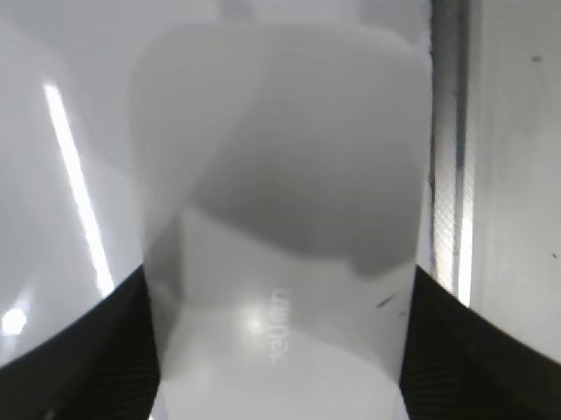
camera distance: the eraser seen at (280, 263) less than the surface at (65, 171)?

Yes

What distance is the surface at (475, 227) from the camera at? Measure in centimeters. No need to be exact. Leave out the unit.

20

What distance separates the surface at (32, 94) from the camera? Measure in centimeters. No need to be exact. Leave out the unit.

19

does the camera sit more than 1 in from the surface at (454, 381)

Yes

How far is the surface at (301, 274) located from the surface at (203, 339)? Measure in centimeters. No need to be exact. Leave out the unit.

3

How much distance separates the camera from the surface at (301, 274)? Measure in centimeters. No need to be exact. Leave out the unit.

10

